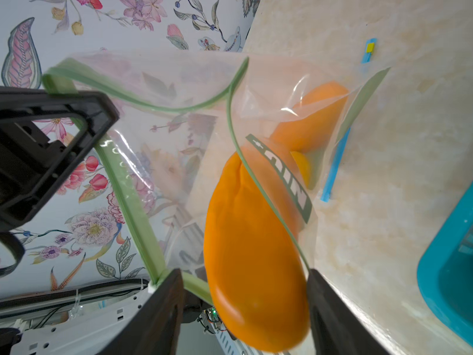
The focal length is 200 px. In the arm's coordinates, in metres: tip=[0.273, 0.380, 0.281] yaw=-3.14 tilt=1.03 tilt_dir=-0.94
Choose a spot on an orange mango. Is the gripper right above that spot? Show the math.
Orange mango: at (253, 261)
Spot straight below the gripper: (249, 283)
Gap right in the picture ≈ 0.001 m
Gap up in the picture ≈ 0.009 m
Picture right, in the arm's axes = (cos(yaw), sin(yaw)) = (cos(-3.14), sin(-3.14)) = (-1.000, -0.002)
Picture up, in the arm's axes = (-sin(yaw), cos(yaw)) = (0.002, -1.000)
Move = gap right * picture right + gap up * picture up = 0.001 * (-1.000, -0.002) + 0.009 * (0.002, -1.000) = (-0.001, -0.009) m
New position = tip + move = (0.273, 0.380) + (-0.001, -0.009) = (0.272, 0.371) m
Distance to move = sqrt((-0.001)^2 + (-0.009)^2) = 0.009 m
Lined up (within 0.02 m)? 0.009 < 0.02, so yes
